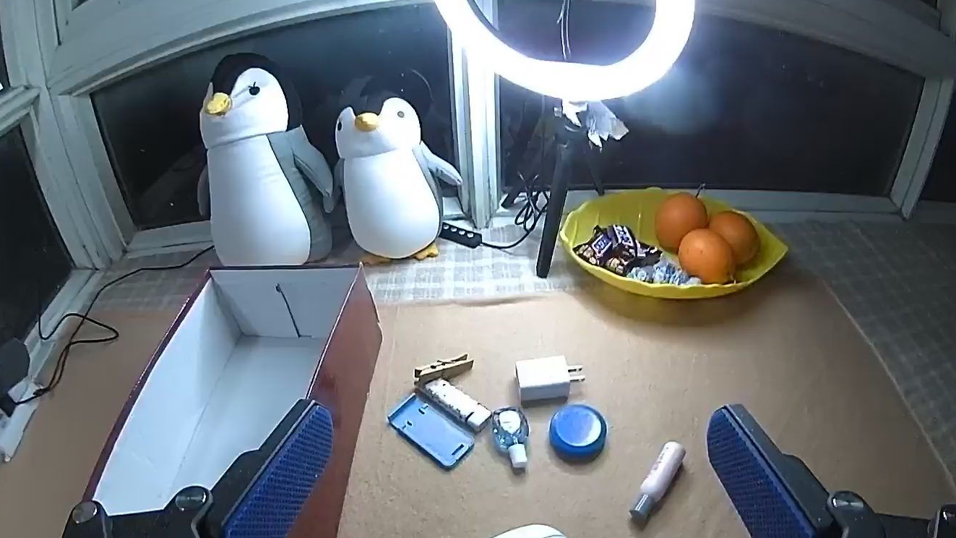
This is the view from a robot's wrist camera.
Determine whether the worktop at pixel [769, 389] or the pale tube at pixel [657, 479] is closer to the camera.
Should be the pale tube.

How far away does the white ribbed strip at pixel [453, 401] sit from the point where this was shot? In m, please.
0.393 meters or so.

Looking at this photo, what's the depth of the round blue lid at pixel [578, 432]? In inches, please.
Depth: 14.3 inches.

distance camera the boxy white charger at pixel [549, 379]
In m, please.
Around 0.399 meters.

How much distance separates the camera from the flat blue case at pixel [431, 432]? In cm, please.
Maybe 37.5 centimeters.

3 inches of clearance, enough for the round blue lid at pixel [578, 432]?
Yes

